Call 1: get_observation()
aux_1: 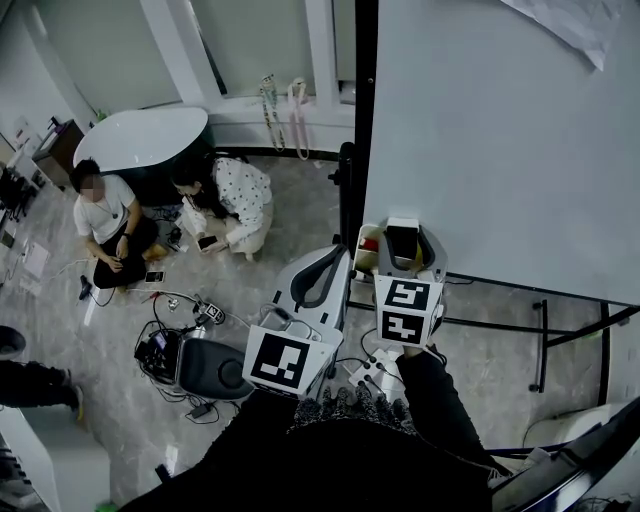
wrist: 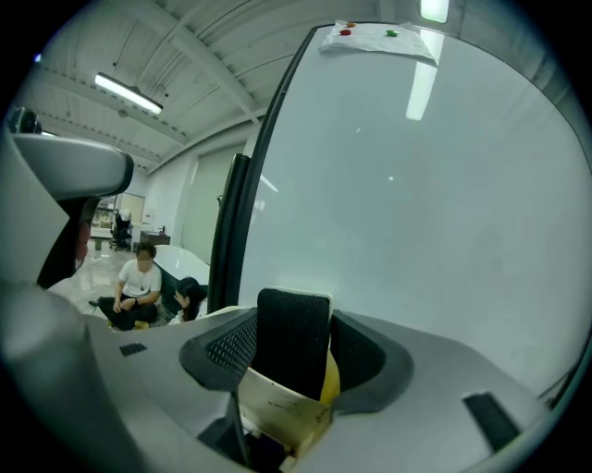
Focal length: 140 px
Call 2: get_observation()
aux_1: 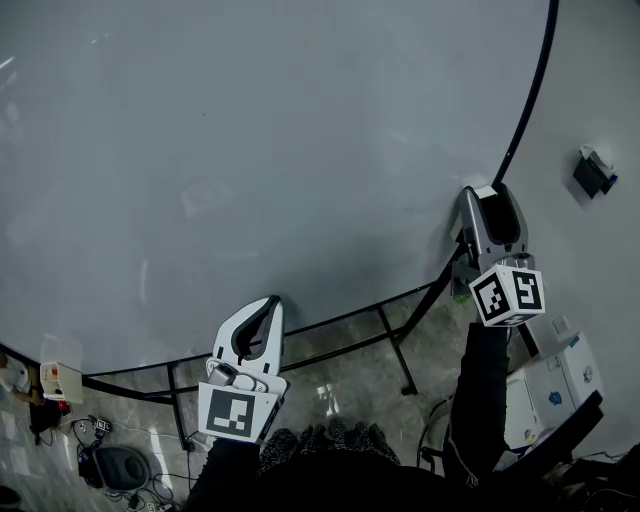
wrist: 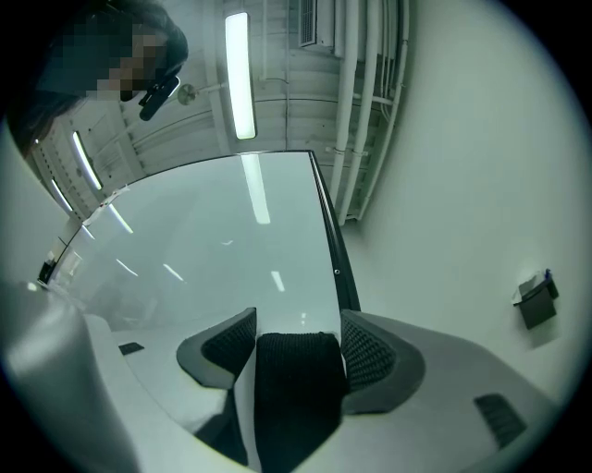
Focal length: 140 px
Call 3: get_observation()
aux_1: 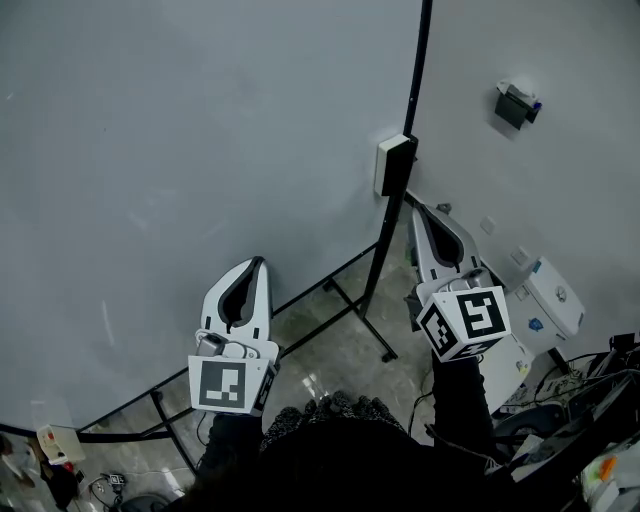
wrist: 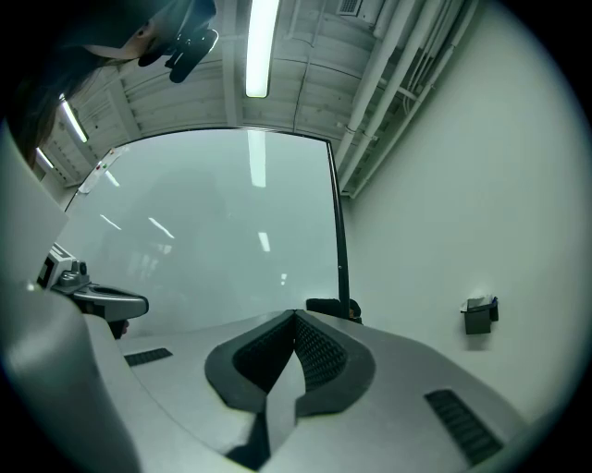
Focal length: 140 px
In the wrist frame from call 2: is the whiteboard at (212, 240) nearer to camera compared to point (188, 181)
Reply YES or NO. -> YES.
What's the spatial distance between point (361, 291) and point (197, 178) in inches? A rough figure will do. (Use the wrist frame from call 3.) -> They're about 70 inches apart.
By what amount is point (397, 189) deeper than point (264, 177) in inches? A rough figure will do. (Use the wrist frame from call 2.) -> 30 inches.
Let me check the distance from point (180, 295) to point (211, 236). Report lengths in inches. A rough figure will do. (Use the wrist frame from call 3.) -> 5 inches or so.
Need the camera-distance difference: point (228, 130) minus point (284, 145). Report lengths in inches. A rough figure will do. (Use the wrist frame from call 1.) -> Point (228, 130) sits 69 inches further back.
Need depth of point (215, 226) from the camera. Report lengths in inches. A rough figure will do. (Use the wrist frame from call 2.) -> Depth: 8 inches.
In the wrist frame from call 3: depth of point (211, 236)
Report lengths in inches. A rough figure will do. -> The camera is 9 inches from point (211, 236).
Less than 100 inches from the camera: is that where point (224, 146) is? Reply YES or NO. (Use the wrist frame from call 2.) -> YES.
